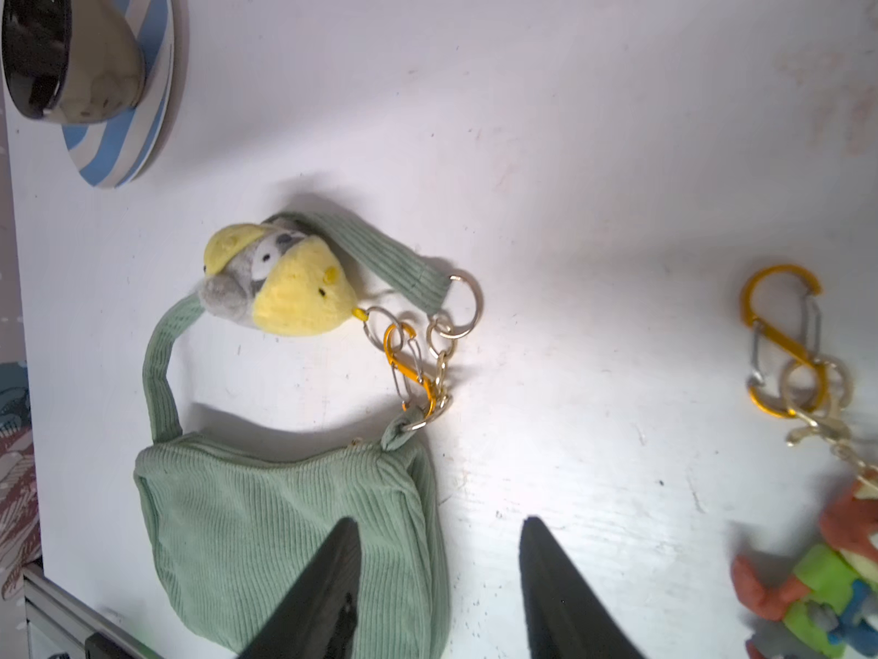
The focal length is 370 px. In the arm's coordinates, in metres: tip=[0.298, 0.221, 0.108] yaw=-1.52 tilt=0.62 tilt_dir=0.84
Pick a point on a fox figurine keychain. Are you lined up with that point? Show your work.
Fox figurine keychain: at (849, 570)
Where the gripper would land, going straight down: (530, 430)
Offset right in the image ≈ 0.110 m
Offset up in the image ≈ -0.027 m
Image right, in the arm's axes = (cos(yaw), sin(yaw)) = (cos(-1.52), sin(-1.52)) = (0.051, -0.999)
Image up, in the arm's axes = (-sin(yaw), cos(yaw)) = (0.999, 0.051)
Move = offset right × image right + offset up × image up = 0.110 × (0.051, -0.999) + (-0.027) × (0.999, 0.051) = (-0.021, -0.111) m
Goal = tip + move = (0.298, 0.221) + (-0.021, -0.111) = (0.277, 0.110) m
Length of the move = √((-0.021)² + (-0.111)²) = 0.113 m
Lined up (within 0.02 m)? 0.113 ≥ 0.02, so no
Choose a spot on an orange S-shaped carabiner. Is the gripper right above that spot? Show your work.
Orange S-shaped carabiner: at (410, 371)
Where the gripper would land, going straight down: (530, 430)
Offset right in the image ≈ -0.065 m
Offset up in the image ≈ 0.023 m
Image right, in the arm's axes = (cos(yaw), sin(yaw)) = (cos(-1.52), sin(-1.52)) = (0.051, -0.999)
Image up, in the arm's axes = (-sin(yaw), cos(yaw)) = (0.999, 0.051)
Move = offset right × image right + offset up × image up = -0.065 × (0.051, -0.999) + 0.023 × (0.999, 0.051) = (0.020, 0.066) m
Goal = tip + move = (0.298, 0.221) + (0.020, 0.066) = (0.318, 0.287) m
Length of the move = √(0.020² + 0.066²) = 0.069 m
Lined up (within 0.02 m)? 0.069 ≥ 0.02, so no
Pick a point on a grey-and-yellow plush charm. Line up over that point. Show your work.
Grey-and-yellow plush charm: at (280, 286)
Where the gripper would land, going straight down: (530, 430)
Offset right in the image ≈ -0.111 m
Offset up in the image ≈ 0.065 m
Image right, in the arm's axes = (cos(yaw), sin(yaw)) = (cos(-1.52), sin(-1.52)) = (0.051, -0.999)
Image up, in the arm's axes = (-sin(yaw), cos(yaw)) = (0.999, 0.051)
Move = offset right × image right + offset up × image up = -0.111 × (0.051, -0.999) + 0.065 × (0.999, 0.051) = (0.059, 0.114) m
Goal = tip + move = (0.298, 0.221) + (0.059, 0.114) = (0.357, 0.335) m
Length of the move = √(0.059² + 0.114²) = 0.128 m
Lined up before moving (within 0.02 m)? 0.128 ≥ 0.02, so no
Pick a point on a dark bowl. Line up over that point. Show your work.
Dark bowl: at (69, 62)
Where the gripper would land, going straight down: (530, 430)
Offset right in the image ≈ -0.300 m
Offset up in the image ≈ 0.210 m
Image right, in the arm's axes = (cos(yaw), sin(yaw)) = (cos(-1.52), sin(-1.52)) = (0.051, -0.999)
Image up, in the arm's axes = (-sin(yaw), cos(yaw)) = (0.999, 0.051)
Move = offset right × image right + offset up × image up = -0.300 × (0.051, -0.999) + 0.210 × (0.999, 0.051) = (0.194, 0.310) m
Goal = tip + move = (0.298, 0.221) + (0.194, 0.310) = (0.492, 0.531) m
Length of the move = √(0.194² + 0.310²) = 0.366 m
Lined up before moving (within 0.02 m)? 0.366 ≥ 0.02, so no
